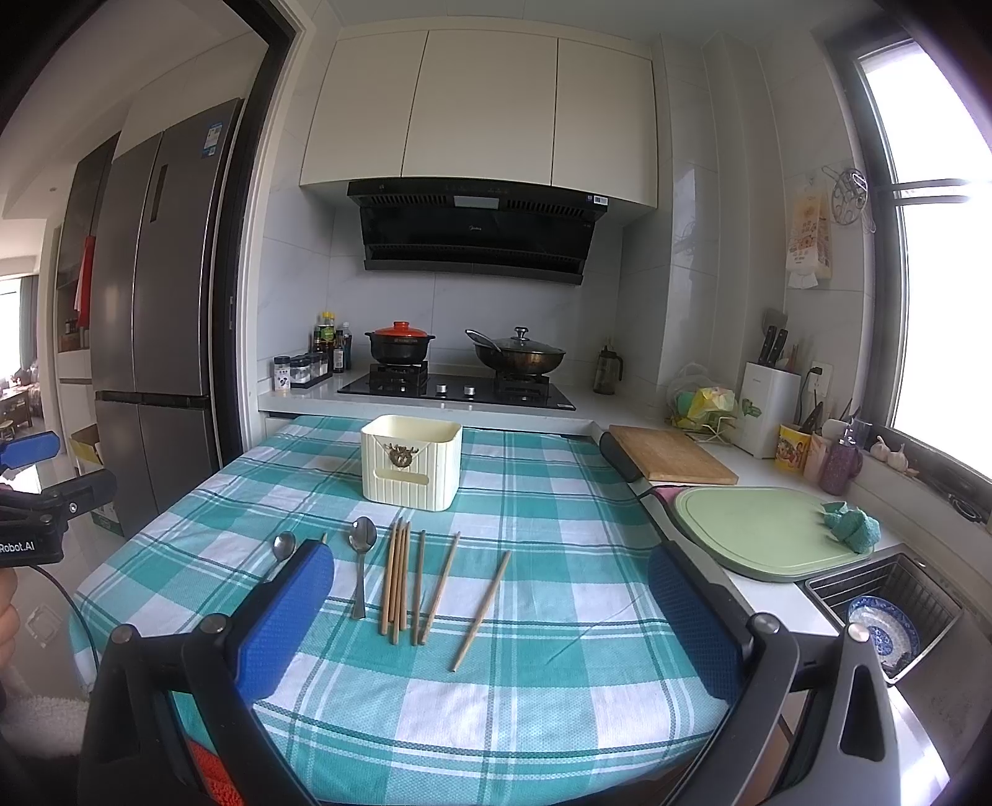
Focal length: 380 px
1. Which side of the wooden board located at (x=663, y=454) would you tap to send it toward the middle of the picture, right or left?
Right
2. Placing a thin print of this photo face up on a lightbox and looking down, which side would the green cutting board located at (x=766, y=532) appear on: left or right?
Right
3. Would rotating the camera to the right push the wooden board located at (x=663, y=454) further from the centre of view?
No
